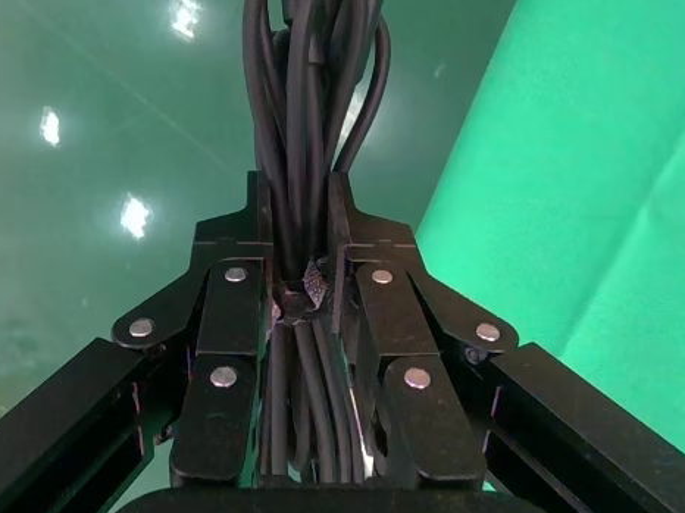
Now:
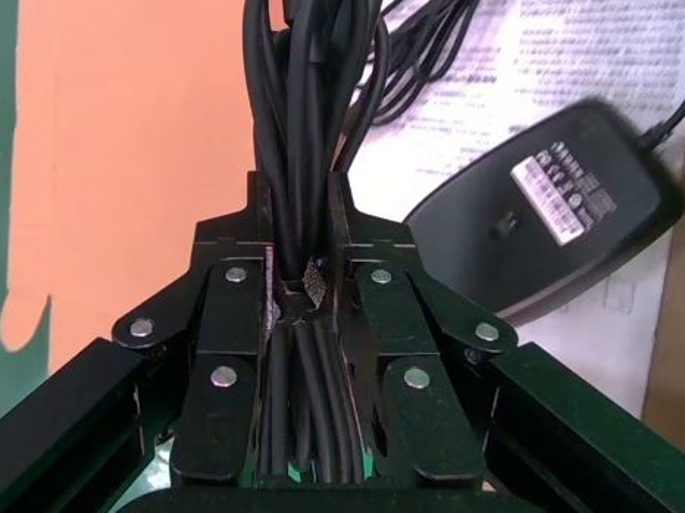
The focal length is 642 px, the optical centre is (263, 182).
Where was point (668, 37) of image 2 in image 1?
out of view
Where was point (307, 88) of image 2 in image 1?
moved
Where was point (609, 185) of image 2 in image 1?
out of view
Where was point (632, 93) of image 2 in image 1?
out of view
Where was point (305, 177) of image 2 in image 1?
moved
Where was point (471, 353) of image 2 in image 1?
on the gripper
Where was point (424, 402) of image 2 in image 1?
on the gripper
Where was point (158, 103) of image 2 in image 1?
out of view
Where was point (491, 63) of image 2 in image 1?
out of view
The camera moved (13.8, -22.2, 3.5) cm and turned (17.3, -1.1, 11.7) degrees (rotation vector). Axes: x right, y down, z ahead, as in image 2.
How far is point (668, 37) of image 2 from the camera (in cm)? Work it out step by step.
Match in image 1: out of view, so can't triangulate
Estimated depth ≈ 20.4 cm
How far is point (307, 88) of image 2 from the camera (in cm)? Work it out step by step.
Match in image 1: it moved, so can't triangulate
Estimated depth ≈ 14.5 cm
